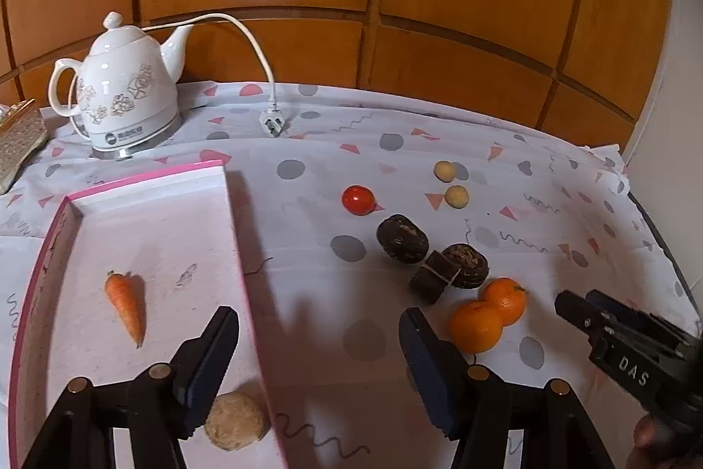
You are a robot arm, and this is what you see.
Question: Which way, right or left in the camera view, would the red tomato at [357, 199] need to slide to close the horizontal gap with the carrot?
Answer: left

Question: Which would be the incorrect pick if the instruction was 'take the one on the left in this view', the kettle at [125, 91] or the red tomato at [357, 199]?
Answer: the red tomato

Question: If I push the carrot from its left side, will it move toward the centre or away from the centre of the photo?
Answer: toward the centre

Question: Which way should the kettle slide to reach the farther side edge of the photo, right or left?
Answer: right

